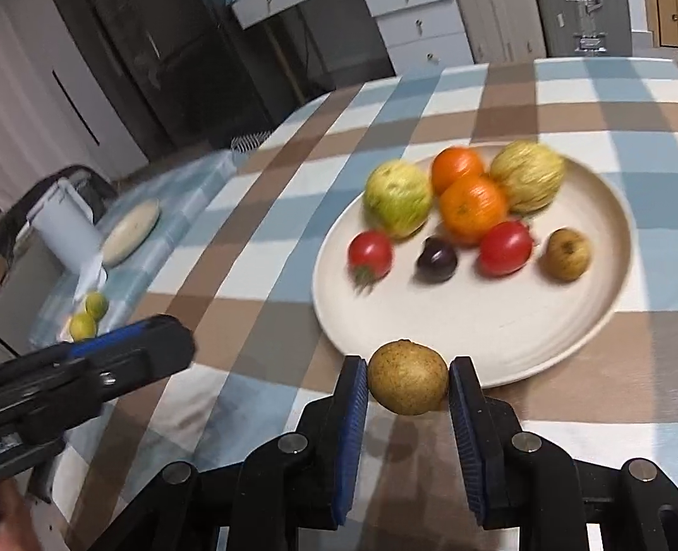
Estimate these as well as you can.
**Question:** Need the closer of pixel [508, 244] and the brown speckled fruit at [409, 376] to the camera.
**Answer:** brown speckled fruit at [409, 376]

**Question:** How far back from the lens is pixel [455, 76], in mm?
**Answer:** 450

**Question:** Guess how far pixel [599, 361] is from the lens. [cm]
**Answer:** 16.3

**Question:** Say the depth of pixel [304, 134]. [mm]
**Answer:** 503

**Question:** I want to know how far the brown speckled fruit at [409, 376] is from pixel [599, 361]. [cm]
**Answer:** 11.8

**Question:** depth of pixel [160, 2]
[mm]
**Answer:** 1562

